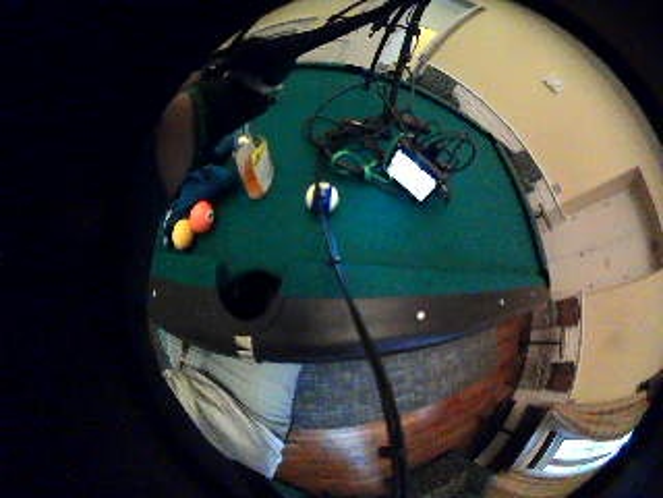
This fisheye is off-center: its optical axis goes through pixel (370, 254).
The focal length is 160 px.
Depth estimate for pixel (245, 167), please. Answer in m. approximately 0.184 meters
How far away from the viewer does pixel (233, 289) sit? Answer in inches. approximately 8.3 inches
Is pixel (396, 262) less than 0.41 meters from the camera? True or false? true
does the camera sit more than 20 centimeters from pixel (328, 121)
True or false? true
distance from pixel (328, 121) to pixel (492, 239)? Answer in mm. approximately 639 millimeters
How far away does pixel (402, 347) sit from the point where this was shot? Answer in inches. approximately 9.1 inches
